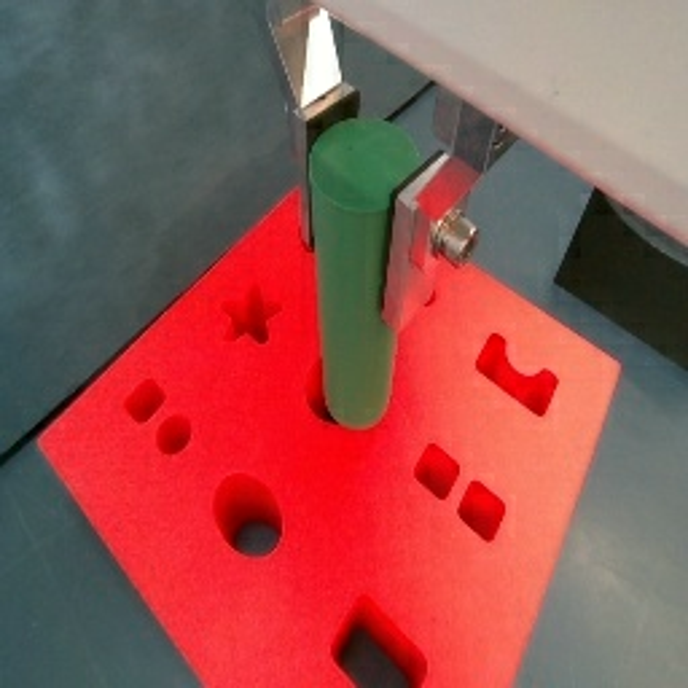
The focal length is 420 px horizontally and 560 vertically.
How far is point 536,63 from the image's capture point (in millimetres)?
61

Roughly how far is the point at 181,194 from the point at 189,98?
58 mm

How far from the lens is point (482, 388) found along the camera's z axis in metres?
0.23

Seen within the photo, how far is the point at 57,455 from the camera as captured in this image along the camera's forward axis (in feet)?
0.70

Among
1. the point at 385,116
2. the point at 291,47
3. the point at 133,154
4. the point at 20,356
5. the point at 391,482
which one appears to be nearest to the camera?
the point at 291,47

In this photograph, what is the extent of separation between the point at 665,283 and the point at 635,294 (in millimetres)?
19

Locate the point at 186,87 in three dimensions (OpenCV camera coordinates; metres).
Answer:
(-0.116, -0.151, 0.324)

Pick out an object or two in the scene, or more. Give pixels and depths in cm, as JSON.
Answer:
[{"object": "smooth green peg", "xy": [358, 270], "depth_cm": 12.9}, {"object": "board", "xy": [323, 552], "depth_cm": 19.1}]

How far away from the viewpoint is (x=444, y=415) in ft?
0.73

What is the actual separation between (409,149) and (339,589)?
0.14 metres

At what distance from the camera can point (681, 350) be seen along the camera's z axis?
29.7cm

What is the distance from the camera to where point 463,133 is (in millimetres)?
103

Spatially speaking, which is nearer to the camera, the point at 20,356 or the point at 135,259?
the point at 20,356

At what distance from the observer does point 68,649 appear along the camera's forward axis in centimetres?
21.6

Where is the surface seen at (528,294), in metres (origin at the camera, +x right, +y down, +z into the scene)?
(0.153, -0.032, 0.334)

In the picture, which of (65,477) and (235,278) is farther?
(235,278)

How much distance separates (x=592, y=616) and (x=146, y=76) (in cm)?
38.9

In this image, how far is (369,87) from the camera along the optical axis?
0.42 metres
